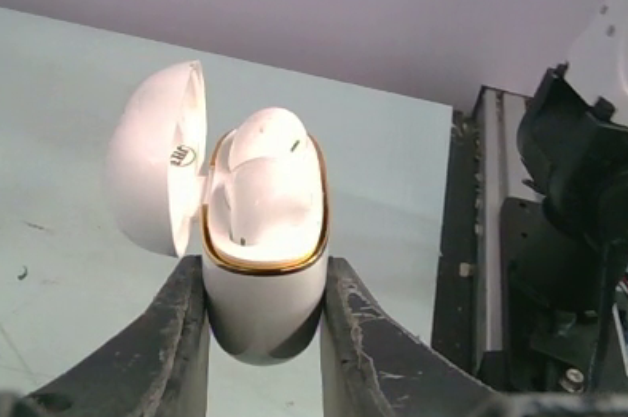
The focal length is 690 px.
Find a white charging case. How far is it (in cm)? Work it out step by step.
Pixel: (266, 194)
Endpoints: (135, 90), (319, 301)
Apparent span = sqrt((319 - 135)^2 + (301 - 90)^2) = 280 px
Real span ≈ 5.0 cm
Depth = focal length * real span / apparent span = 690 * 5.0 / 280 = 12.3 cm
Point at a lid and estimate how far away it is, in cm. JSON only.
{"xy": [153, 158], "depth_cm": 11.0}
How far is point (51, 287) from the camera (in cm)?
41.6
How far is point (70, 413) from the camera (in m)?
0.069
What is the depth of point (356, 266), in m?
0.466
